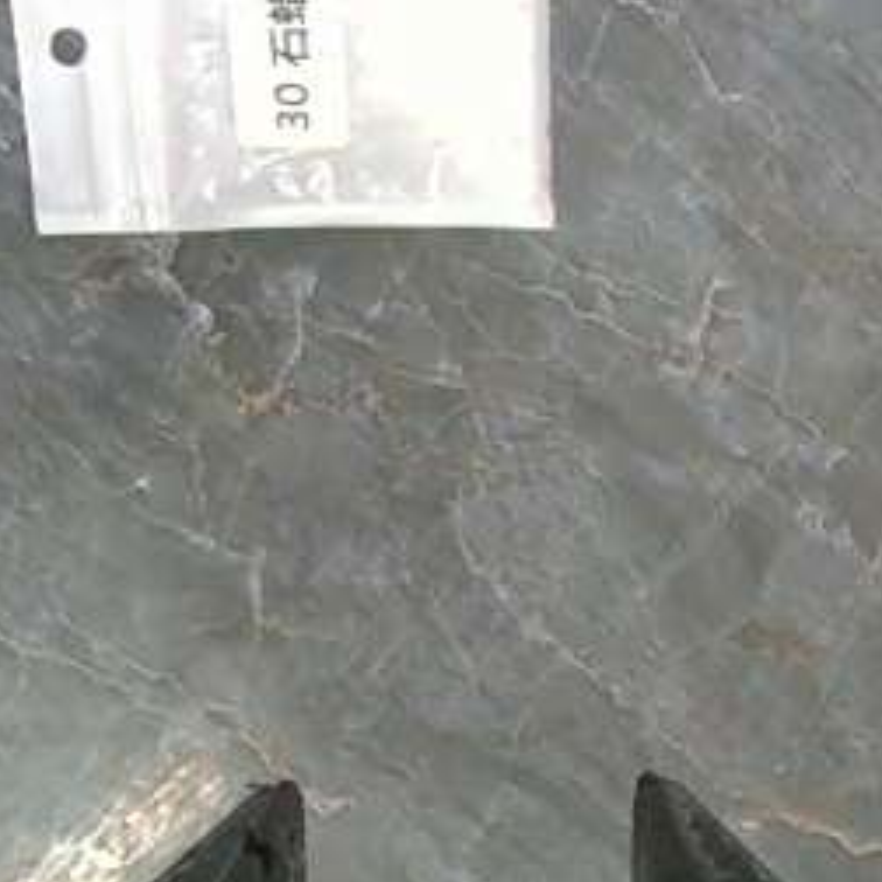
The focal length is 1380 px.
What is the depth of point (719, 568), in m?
0.297
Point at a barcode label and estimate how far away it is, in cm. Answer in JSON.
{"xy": [288, 29], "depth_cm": 23.1}
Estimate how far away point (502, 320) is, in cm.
26.5
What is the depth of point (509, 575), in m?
0.278
